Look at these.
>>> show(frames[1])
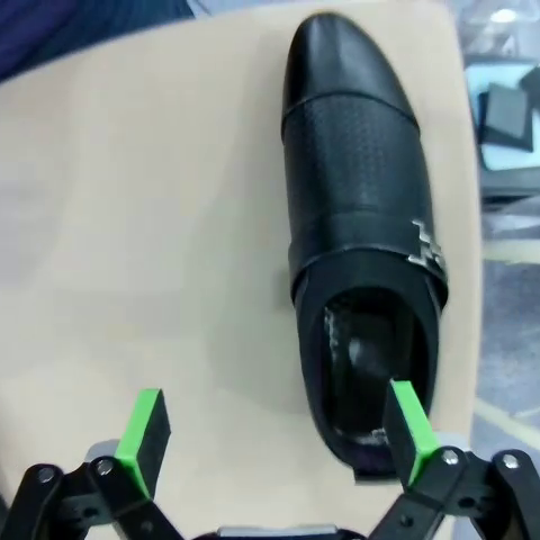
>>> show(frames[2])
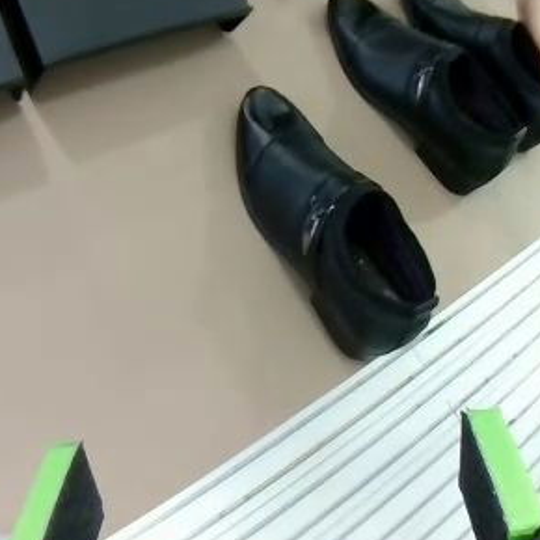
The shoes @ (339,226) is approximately 10.5 centimeters in width.
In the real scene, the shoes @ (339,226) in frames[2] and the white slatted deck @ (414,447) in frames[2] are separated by 32.4 centimeters, point to point.
